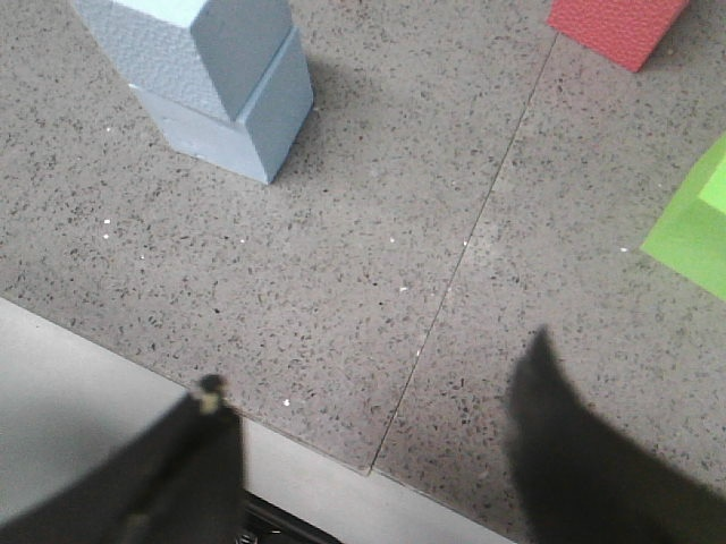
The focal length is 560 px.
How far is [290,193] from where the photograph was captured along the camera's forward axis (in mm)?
305

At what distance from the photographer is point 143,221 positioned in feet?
0.993

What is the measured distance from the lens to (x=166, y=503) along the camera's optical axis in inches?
3.09

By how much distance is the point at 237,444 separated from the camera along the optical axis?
0.111m

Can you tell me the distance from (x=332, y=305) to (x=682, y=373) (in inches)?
6.61

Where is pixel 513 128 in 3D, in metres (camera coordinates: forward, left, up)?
(0.312, -0.086, 0.073)

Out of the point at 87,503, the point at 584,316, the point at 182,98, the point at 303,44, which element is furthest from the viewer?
the point at 303,44

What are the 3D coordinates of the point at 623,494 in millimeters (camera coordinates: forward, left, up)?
(69, -32, -29)

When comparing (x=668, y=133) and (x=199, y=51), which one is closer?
(x=199, y=51)

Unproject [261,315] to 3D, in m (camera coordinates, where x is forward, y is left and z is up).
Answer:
(0.282, 0.049, -0.029)

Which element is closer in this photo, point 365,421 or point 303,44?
point 365,421

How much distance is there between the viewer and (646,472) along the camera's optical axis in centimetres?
7.5

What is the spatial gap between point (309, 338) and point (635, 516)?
22.0cm

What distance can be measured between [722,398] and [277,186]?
240 millimetres

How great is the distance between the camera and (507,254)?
0.942 feet

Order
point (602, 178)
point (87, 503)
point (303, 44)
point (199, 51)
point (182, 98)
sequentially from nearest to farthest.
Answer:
point (87, 503) → point (199, 51) → point (182, 98) → point (602, 178) → point (303, 44)

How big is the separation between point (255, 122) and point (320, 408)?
0.138 m

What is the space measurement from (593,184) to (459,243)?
0.079 meters

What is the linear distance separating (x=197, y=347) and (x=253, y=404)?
1.59 inches

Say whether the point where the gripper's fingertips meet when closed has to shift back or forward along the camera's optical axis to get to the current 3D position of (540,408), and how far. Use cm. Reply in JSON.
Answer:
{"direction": "back", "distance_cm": 2.3}

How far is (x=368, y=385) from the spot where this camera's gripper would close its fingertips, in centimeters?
15.4

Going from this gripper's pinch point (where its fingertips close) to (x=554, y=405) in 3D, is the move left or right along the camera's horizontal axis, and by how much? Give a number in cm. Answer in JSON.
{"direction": "right", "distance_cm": 3.0}

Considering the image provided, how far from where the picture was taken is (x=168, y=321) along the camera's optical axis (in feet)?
0.929

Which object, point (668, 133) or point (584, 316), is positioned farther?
point (668, 133)

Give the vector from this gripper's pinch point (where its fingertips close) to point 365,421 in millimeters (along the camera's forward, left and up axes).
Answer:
(146, 0, -44)

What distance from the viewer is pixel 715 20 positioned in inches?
13.05

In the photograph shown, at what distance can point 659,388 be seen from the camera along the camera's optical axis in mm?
261
